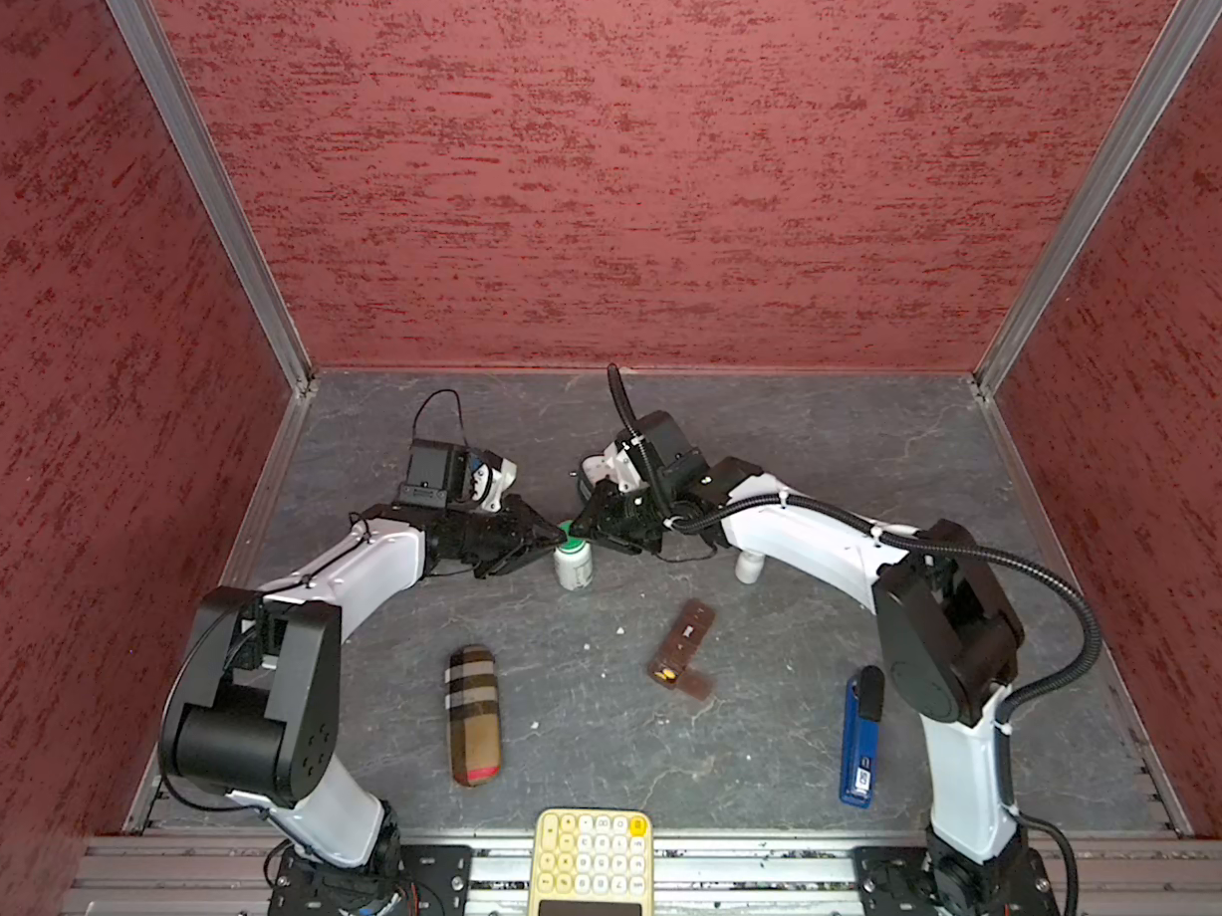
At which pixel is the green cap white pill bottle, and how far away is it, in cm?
(576, 568), 93.5 cm
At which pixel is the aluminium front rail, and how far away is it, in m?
(1116, 888), 0.772 m
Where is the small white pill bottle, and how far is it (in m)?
(748, 566), 0.966 m
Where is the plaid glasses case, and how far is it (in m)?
(473, 671), 0.874 m
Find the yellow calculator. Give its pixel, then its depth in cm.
(592, 882), 74.0 cm
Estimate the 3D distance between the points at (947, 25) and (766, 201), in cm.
28.7
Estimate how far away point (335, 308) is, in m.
1.18
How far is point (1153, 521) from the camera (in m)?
0.90
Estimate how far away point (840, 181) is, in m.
0.98
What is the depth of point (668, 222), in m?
1.04
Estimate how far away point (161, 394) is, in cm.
90.6
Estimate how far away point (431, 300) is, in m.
1.16
